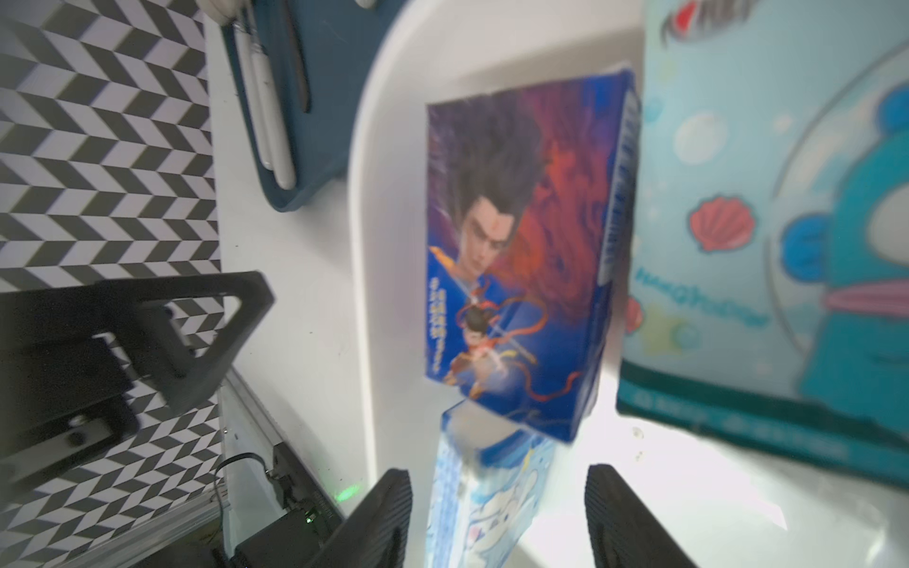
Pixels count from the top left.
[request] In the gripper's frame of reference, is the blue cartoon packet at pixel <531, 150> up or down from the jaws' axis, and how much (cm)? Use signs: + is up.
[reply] +8.3
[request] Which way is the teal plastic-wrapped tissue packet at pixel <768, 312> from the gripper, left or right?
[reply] right
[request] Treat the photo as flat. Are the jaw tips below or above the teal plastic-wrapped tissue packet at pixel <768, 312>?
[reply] below
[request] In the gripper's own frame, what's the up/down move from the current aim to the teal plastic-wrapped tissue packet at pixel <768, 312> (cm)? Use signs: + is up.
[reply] +6.2
